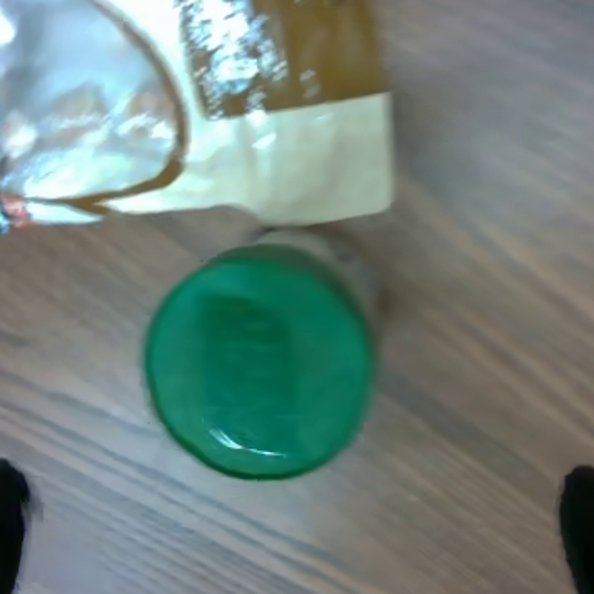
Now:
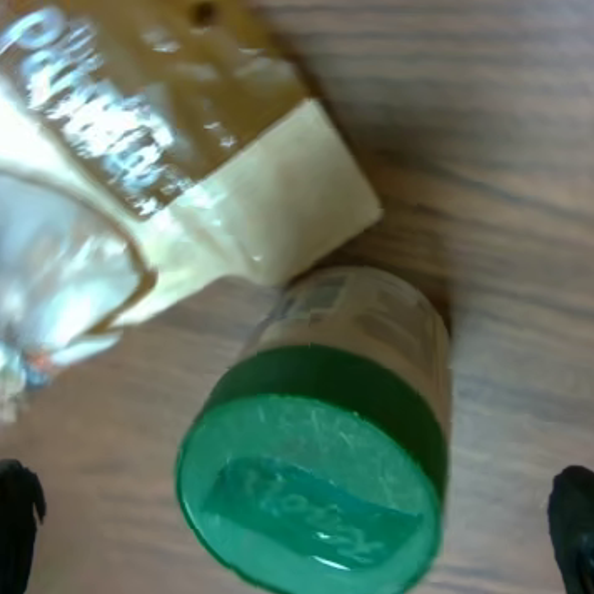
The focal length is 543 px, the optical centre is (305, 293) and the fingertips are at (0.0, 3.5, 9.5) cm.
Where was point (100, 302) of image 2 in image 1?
[108, 177]
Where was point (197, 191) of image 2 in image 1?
[269, 118]
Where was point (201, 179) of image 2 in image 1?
[275, 110]
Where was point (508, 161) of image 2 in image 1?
[492, 209]
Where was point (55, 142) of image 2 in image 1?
[177, 18]
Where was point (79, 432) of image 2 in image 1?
[3, 294]
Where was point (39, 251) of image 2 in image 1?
[79, 103]
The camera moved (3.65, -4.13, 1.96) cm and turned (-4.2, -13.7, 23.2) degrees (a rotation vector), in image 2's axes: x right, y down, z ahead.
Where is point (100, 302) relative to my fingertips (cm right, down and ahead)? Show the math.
Match in image 1: (108, 177)
Lens distortion: small
Without the rotation = (108, 177) rotated by (4.2, 13.7, -23.2) degrees = (206, 202)
Disparity in x = 206 - 100 = 106 px
Pixels from centre = 206 - 305 = -99 px
Depth = (focal length × move right - pixels from centre × move ahead) / disparity = (543 × 3.65 - (-99) × 1.96) / 106 = (1981.95 - (-194.04)) / 106 = 2175.99 / 106 = 20.5 cm
Right of the camera = (x - centre x) × depth / focal length = (100 - 305) × 20.5 / 543 = -7.7 cm
Down from the camera = (y - centre y) × depth / focal length = (302 - 293) × 20.5 / 543 = 0.3 cm
From the fingertips = (right, down, depth) - fingertips = (-7.7, 0.3, 20.5) - (0.0, 3.5, 9.5) = (-7.7, -3.2, 11.0) cm
If I closed now, would that point be between the fingertips? no
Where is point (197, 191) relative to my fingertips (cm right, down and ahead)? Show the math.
Match in image 1: (269, 118)
Lens distortion: small
Without the rotation = (269, 118) rotated by (4.2, 13.7, -23.2) degrees = (321, 77)
Disparity in x = 321 - 197 = 124 px
Pixels from centre = 321 - 305 = 16 px
Depth = (focal length × move right - pixels from centre × move ahead) / disparity = (543 × 3.65 - 16 × 1.96) / 124 = (1981.95 - 31.36) / 124 = 1950.59 / 124 = 15.7 cm
Right of the camera = (x - centre x) × depth / focal length = (197 - 305) × 15.7 / 543 = -3.1 cm
Down from the camera = (y - centre y) × depth / focal length = (191 - 293) × 15.7 / 543 = -2.9 cm
From the fingertips = (right, down, depth) - fingertips = (-3.1, -2.9, 15.7) - (0.0, 3.5, 9.5) = (-3.1, -6.4, 6.2) cm
If I closed now, would that point be between the fingertips? no
